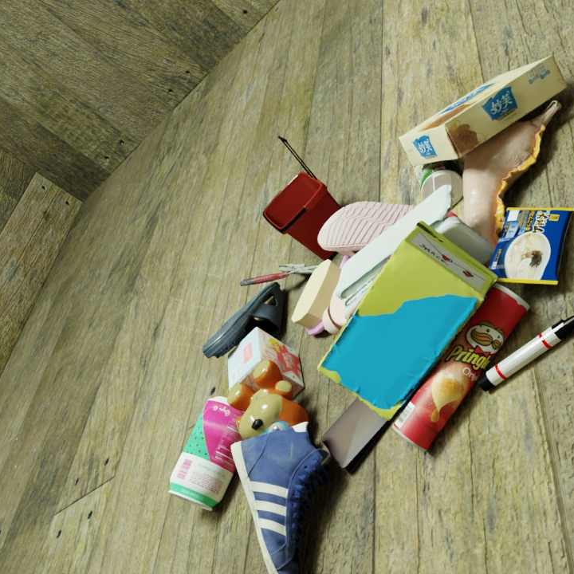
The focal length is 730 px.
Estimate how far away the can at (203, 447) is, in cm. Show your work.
Opposite edges: (226, 398), (179, 497)
Real size ≈ 17.6 cm
Apparent size = √((226 − 179)² + (497 − 398)²) = 110 px
Distance = focal length × real size ÷ apparent size = 730 × 17.6 ÷ 110 = 116.8 cm
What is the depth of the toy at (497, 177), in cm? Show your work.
Opposite edges: (557, 101), (489, 244)
Real size ≈ 21.8 cm
Apparent size = √((557 − 489)² + (244 − 101)²) = 158 px
Distance = focal length × real size ÷ apparent size = 730 × 21.8 ÷ 158 = 100.7 cm
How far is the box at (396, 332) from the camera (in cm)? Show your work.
Opposite edges: (459, 247), (354, 393)
Real size ≈ 22.1 cm
Apparent size = √((459 − 354)² + (393 − 247)²) = 180 px
Distance = focal length × real size ÷ apparent size = 730 × 22.1 ÷ 180 = 89.6 cm
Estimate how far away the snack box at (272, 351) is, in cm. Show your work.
Opposite edges: (227, 362), (300, 362)
Real size ≈ 11.9 cm
Apparent size = 300 − 227 = 73 px
Distance = focal length × real size ÷ apparent size = 730 × 11.9 ÷ 73 = 119.0 cm
